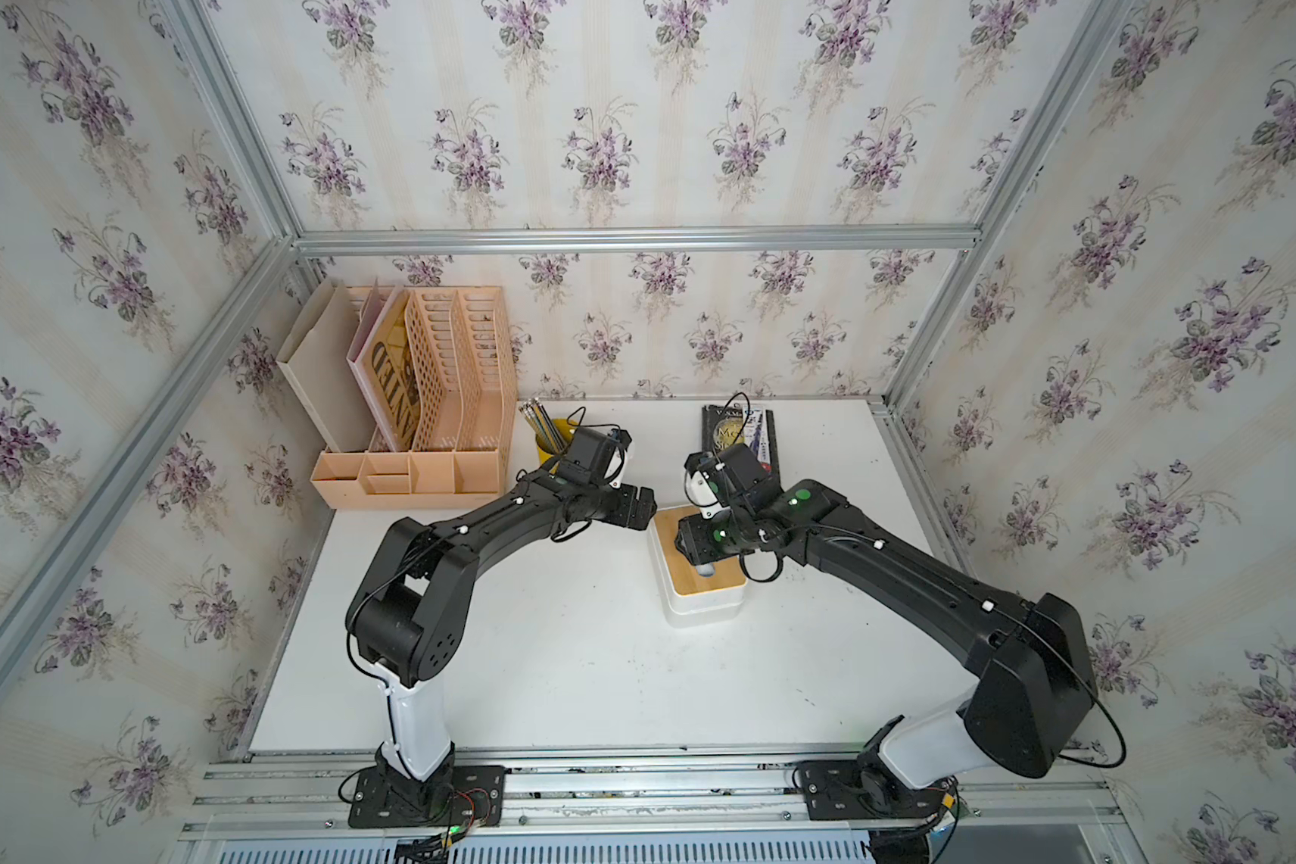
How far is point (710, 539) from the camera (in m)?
0.723
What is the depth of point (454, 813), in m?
0.726
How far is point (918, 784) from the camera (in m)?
0.612
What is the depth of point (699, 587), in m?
0.833
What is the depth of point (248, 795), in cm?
75.3
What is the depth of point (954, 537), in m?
1.069
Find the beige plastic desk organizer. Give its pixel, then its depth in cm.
(440, 361), 117.0 cm
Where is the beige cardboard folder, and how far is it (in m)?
(315, 347), 0.888 m
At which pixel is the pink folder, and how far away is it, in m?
(378, 301), 1.037 m
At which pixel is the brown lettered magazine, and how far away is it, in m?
(388, 352), 0.954 m
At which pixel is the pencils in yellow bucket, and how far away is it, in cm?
(540, 423), 98.8 cm
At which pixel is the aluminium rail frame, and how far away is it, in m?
(1029, 825), 0.763 m
